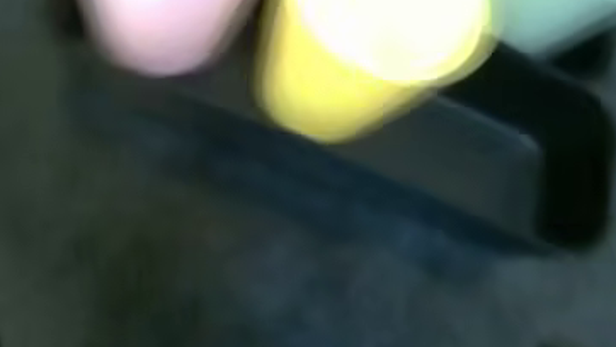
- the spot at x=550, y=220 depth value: 290 mm
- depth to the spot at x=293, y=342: 237 mm
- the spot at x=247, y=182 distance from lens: 265 mm
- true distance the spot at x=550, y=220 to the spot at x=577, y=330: 57 mm
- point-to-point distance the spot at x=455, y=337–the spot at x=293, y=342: 80 mm
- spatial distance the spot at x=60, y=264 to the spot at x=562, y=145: 259 mm
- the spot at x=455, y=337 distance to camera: 265 mm
